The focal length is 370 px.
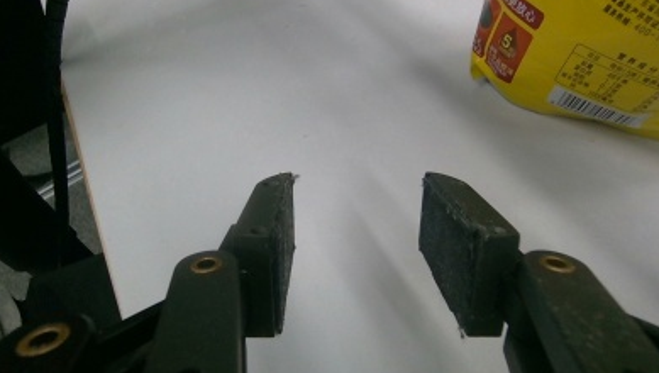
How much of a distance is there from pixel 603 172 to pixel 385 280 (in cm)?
9.7

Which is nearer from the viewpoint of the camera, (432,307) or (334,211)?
(432,307)

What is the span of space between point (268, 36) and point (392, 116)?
10.2 cm

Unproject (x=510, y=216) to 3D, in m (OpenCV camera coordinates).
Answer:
(0.071, 0.012, 0.143)

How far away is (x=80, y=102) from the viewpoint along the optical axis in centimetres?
23.1

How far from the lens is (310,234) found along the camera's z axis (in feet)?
0.51

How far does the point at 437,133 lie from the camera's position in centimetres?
16.9

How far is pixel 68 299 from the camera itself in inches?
9.10

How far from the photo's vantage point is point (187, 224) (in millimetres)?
171

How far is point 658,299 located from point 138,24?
1.054 feet

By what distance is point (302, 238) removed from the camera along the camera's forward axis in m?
0.16

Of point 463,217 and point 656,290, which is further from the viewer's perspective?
point 656,290

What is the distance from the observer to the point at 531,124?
16.2 centimetres

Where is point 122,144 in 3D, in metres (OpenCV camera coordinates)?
(-0.115, -0.023, 0.205)

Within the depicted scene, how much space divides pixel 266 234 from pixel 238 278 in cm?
1.2

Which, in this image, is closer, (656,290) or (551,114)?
(656,290)

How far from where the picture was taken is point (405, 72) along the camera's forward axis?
7.54 inches
